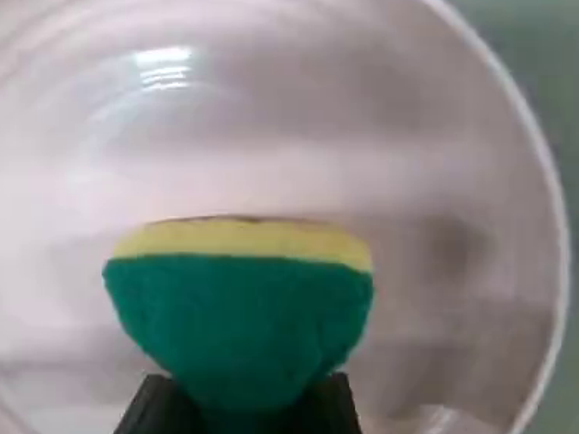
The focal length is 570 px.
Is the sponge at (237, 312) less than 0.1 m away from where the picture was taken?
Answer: Nope.
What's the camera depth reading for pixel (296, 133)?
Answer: 0.155 m.
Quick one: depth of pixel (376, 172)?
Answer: 0.156 m.
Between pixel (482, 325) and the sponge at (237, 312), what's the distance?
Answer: 0.073 m.
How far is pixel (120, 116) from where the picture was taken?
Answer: 0.156 m.
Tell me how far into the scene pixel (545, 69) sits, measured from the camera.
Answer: 0.151 m.
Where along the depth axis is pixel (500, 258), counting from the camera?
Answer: 0.153 m.
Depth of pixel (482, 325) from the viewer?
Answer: 0.160 m.
